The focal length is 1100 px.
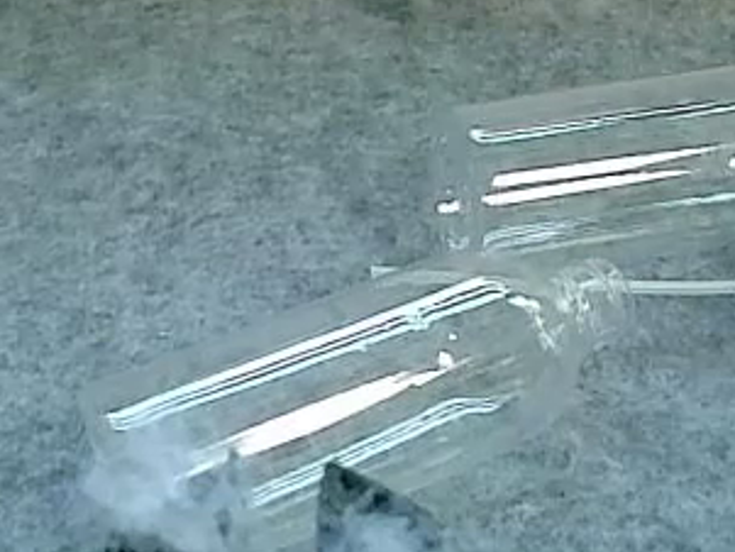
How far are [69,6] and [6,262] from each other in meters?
0.112

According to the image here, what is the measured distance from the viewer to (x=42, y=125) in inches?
12.01

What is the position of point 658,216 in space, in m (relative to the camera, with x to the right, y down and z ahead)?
(0.073, -0.015, 0.285)

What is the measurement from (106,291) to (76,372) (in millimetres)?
25

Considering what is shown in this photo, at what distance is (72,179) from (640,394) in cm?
15.4

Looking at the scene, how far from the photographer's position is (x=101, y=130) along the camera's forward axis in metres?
0.305

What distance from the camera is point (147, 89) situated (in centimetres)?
31.8

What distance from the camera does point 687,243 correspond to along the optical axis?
0.915 ft

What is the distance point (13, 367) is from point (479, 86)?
0.154 meters

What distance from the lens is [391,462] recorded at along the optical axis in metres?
0.231

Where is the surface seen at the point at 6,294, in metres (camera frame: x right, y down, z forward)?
(-0.088, 0.004, 0.262)

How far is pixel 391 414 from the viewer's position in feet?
0.779

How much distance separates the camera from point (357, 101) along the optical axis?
0.315m

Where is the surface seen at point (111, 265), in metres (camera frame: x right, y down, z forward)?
(-0.064, -0.003, 0.269)

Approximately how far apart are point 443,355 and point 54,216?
10.9cm

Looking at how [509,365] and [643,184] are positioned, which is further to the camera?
[643,184]

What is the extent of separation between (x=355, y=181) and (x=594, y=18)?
0.103 m

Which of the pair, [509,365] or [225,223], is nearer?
[509,365]

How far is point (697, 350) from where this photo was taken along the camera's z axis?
0.255 m

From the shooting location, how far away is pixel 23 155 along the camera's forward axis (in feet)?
0.974
